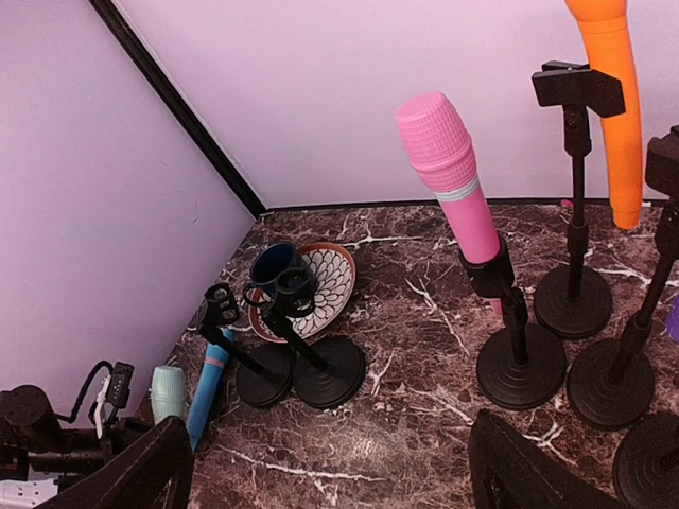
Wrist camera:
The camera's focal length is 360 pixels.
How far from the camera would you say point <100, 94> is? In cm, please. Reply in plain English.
Point <100, 94> sits 60.4 centimetres from the camera.

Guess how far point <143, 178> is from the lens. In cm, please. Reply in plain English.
The photo places point <143, 178> at a depth of 70.8 centimetres.

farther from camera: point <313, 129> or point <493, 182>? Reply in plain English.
Between point <313, 129> and point <493, 182>, the more distant from the lens is point <313, 129>.

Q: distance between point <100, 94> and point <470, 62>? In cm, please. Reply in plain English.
The real-world distance between point <100, 94> and point <470, 62> is approximately 70.0 centimetres.

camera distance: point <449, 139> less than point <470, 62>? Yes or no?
yes

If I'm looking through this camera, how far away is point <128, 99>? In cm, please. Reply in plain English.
Point <128, 99> has a depth from the camera of 65.8 centimetres.

